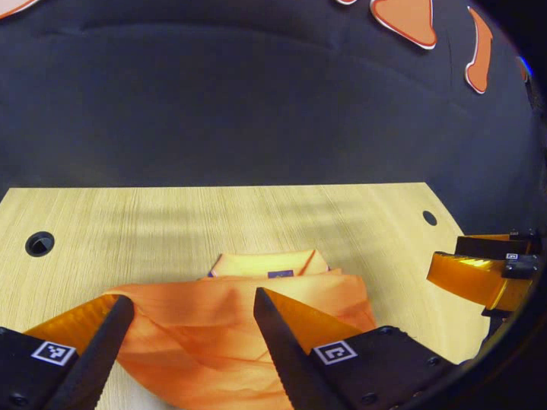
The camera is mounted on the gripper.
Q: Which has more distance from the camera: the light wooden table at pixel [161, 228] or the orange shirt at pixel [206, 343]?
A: The light wooden table.
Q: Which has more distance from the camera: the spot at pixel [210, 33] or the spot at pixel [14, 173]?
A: The spot at pixel [14, 173].
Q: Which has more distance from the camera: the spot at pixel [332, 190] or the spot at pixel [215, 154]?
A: The spot at pixel [332, 190].
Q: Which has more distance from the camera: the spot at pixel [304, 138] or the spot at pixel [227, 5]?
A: The spot at pixel [304, 138].
